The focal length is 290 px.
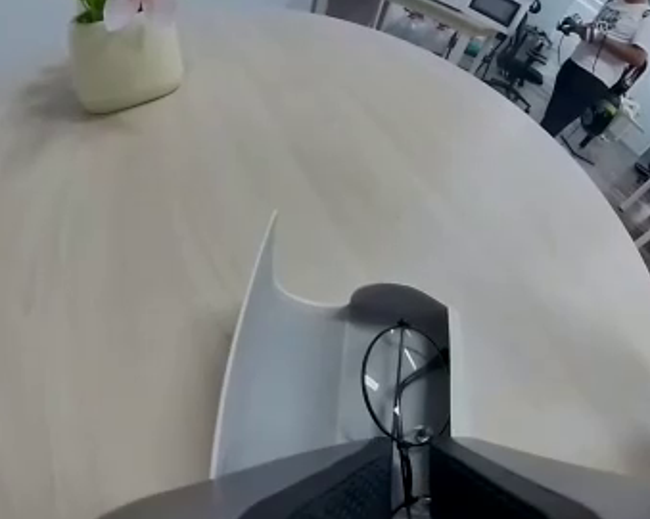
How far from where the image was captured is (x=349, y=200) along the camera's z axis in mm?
197

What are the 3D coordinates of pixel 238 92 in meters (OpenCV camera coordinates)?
(-0.086, -0.156, 0.265)

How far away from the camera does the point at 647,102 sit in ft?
8.687

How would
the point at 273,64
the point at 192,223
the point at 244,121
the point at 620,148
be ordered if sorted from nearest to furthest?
1. the point at 192,223
2. the point at 244,121
3. the point at 273,64
4. the point at 620,148

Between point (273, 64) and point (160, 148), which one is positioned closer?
point (160, 148)

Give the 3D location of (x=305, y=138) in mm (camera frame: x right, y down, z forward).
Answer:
(-18, -96, 232)

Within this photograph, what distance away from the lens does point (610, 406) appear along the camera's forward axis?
123 mm

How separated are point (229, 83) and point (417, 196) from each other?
21.9cm

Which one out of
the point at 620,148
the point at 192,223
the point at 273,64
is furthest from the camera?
the point at 620,148

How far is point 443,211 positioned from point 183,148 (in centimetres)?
19.6

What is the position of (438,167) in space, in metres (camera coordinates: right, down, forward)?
(0.096, -0.084, 0.241)

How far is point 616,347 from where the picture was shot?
5.98 inches

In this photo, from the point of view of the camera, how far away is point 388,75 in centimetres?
35.8

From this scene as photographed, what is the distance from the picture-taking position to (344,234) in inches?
7.04

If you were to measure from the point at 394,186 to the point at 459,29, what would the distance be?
160.5 centimetres

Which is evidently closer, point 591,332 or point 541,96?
point 591,332

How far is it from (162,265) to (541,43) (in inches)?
162.24

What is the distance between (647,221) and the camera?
6.139ft

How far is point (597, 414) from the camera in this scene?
120 mm

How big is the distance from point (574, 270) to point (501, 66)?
3612mm

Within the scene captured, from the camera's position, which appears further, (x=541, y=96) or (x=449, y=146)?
(x=541, y=96)

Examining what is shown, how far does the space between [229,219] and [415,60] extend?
454mm

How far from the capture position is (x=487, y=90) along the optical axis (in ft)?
1.432
